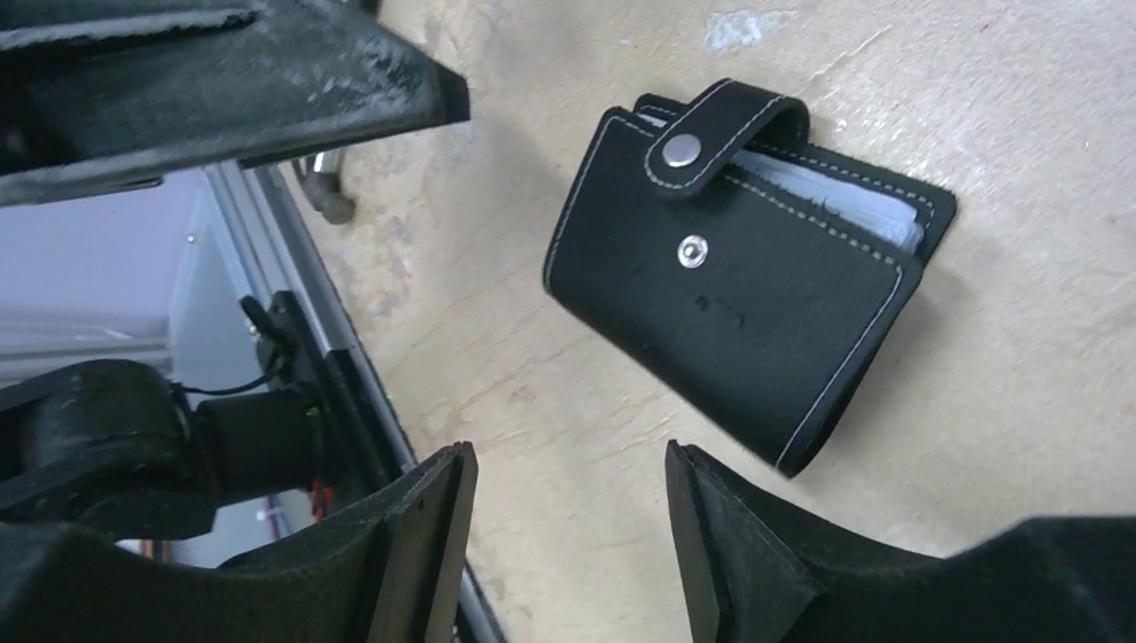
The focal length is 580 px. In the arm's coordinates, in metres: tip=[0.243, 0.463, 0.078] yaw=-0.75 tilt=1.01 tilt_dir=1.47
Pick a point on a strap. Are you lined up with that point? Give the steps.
Strap: pixel (740, 113)
Going straight down, the gripper lands at: (701, 437)
Offset right in the picture ≈ 0.032 m
Offset up in the picture ≈ 0.090 m
Picture right, in the arm's axes = (cos(yaw), sin(yaw)) = (cos(-0.75), sin(-0.75)) = (0.732, -0.682)
Picture up, in the arm's axes = (-sin(yaw), cos(yaw)) = (0.682, 0.732)
Move = offset right × picture right + offset up × picture up = 0.032 × (0.732, -0.682) + 0.090 × (0.682, 0.732) = (0.085, 0.044) m
Target = tip + move = (0.243, 0.463) + (0.085, 0.044) = (0.328, 0.507) m
Distance to move = √(0.085² + 0.044²) = 0.096 m
Lined up (within 0.02 m)? 0.096 ≥ 0.02, so no
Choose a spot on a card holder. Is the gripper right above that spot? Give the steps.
Card holder: pixel (744, 284)
Going straight down, the gripper lands at: (701, 437)
Offset right in the picture ≈ 0.030 m
Offset up in the picture ≈ 0.047 m
Picture right, in the arm's axes = (cos(yaw), sin(yaw)) = (cos(-0.75), sin(-0.75)) = (0.732, -0.682)
Picture up, in the arm's axes = (-sin(yaw), cos(yaw)) = (0.682, 0.732)
Move = offset right × picture right + offset up × picture up = 0.030 × (0.732, -0.682) + 0.047 × (0.682, 0.732) = (0.054, 0.014) m
Target = tip + move = (0.243, 0.463) + (0.054, 0.014) = (0.297, 0.477) m
Distance to move = √(0.054² + 0.014²) = 0.056 m
Lined up (within 0.02 m)? 0.056 ≥ 0.02, so no
